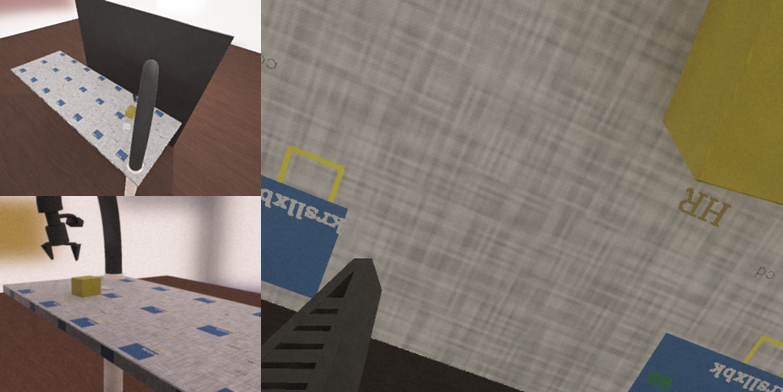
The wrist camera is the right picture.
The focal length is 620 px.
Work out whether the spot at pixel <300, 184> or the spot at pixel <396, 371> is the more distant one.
the spot at pixel <396, 371>

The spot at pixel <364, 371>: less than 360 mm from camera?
no

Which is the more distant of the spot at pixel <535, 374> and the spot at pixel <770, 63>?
the spot at pixel <535, 374>

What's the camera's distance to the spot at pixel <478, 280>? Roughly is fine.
260 mm

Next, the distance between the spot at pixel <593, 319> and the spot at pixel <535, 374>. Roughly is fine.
39 mm

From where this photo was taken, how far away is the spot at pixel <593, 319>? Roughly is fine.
266 mm

